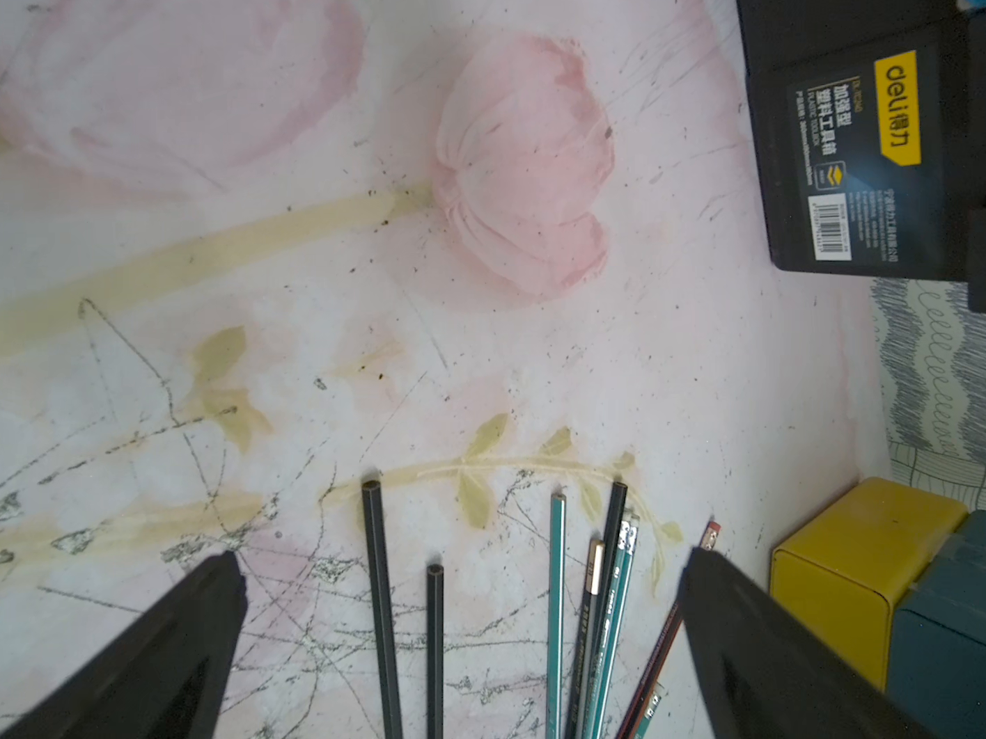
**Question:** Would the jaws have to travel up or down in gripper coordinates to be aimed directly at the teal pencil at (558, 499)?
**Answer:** down

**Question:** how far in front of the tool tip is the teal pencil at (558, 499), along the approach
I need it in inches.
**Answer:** 4 in

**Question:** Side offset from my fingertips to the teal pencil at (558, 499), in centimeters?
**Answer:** right: 5 cm

